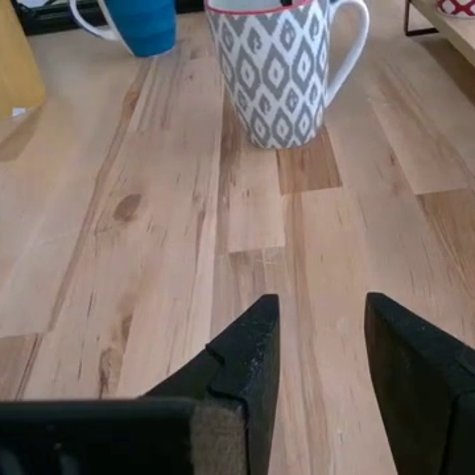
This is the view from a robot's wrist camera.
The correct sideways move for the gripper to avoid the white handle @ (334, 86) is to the left.
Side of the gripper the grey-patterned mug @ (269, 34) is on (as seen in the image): left
